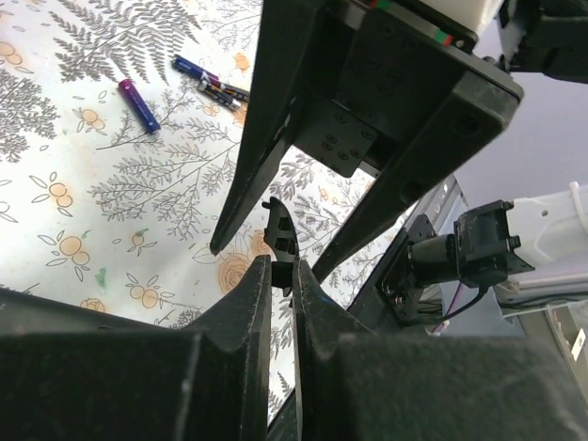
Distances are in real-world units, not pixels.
<question>I'd like to know the distance between the point at <71, 175> and the point at <228, 164>. Tell me briefly.</question>
<answer>Roughly 132 millimeters.</answer>
<question>Estimate how far the point at <278, 317> lies from the point at <33, 317> in the physical scene. Tell me briefly.</question>
<answer>Somewhere around 189 millimeters.</answer>
<question>Check which of the point at <33, 317> and the point at <60, 85> is farther from the camera. Tell me briefly.</question>
<answer>The point at <60, 85> is farther.</answer>
<question>Say how far the point at <60, 85> is from the point at <576, 242>. Tell me briefly.</question>
<answer>About 472 millimeters apart.</answer>
<question>What's the distance from my viewpoint to the point at <278, 317>? Tell me briefly.</question>
<answer>The camera is 327 millimeters from the point at <278, 317>.</answer>
<question>What's the range from the camera to the point at <228, 164>? Tell me briefly.</question>
<answer>Close to 333 millimeters.</answer>
<question>Does the camera see the point at <71, 175> at a greater distance than the point at <278, 165>?</question>
<answer>Yes</answer>
<question>How far does the point at <576, 242> lie from the point of view of this shot? Tell me briefly.</question>
<answer>370 millimeters or so.</answer>
